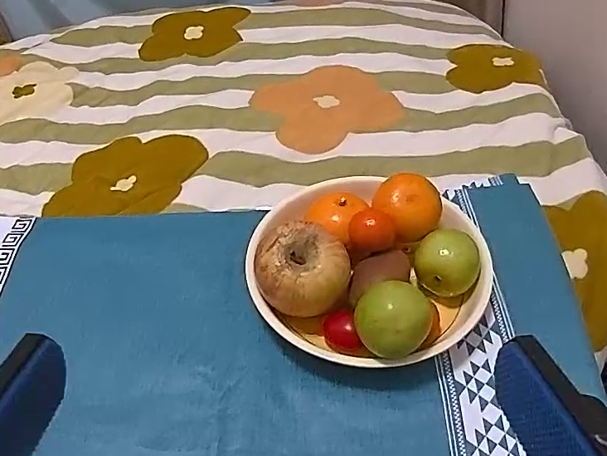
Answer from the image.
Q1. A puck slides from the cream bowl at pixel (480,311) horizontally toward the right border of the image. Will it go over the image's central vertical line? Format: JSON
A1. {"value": "no"}

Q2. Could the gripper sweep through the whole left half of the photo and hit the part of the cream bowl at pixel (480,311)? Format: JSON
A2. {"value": "no"}

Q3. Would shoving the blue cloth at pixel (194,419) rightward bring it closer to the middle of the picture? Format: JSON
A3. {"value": "yes"}

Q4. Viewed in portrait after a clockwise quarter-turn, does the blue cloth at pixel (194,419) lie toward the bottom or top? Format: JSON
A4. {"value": "top"}

